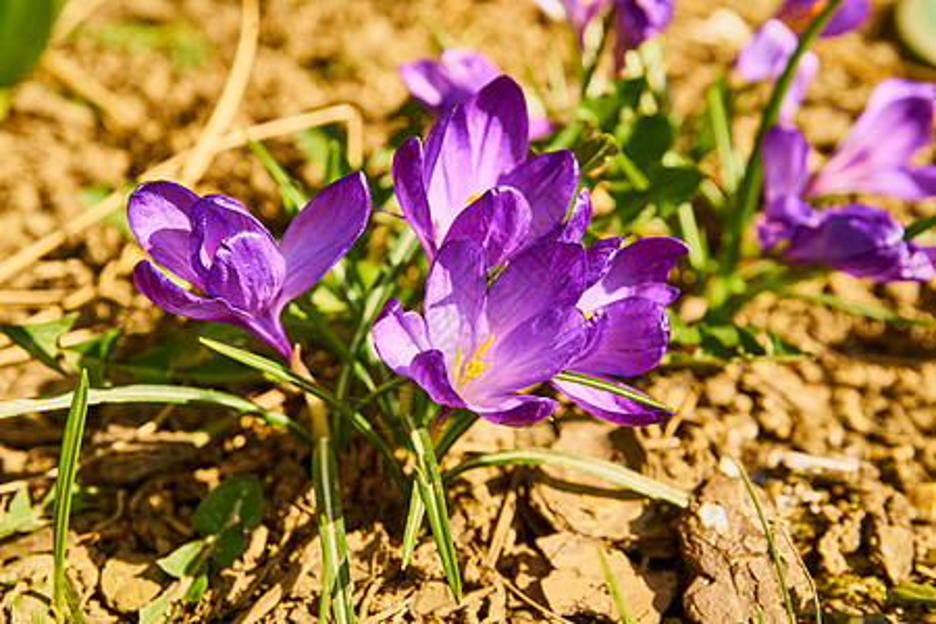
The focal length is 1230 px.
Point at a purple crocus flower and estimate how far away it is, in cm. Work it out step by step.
Location: (240, 252)
Edge pixels: (134, 269), (356, 238)
Span in pixels = sqrt((356 - 134)**2 + (269 - 238)**2) = 224 px
Physical span ~ 5.3 cm
Distance from the camera = focal length * physical span / span in pixels = 1230 * 5.3 / 224 = 29.1 cm
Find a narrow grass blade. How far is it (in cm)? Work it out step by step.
Location: (581, 466)
Edge pixels: (446, 473), (687, 494)
Span in pixels = sqrt((687 - 446)**2 + (494 - 473)**2) = 242 px
Physical span ~ 6.8 cm
Distance from the camera = focal length * physical span / span in pixels = 1230 * 6.8 / 242 = 34.6 cm
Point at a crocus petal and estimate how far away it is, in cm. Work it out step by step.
Location: (206, 306)
Edge pixels: (134, 277), (292, 350)
Span in pixels = sqrt((292 - 134)**2 + (350 - 277)**2) = 174 px
Physical span ~ 4.0 cm
Distance from the camera = focal length * physical span / span in pixels = 1230 * 4.0 / 174 = 28.3 cm
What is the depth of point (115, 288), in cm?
42.6
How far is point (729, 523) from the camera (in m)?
0.345
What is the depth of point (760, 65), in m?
0.413
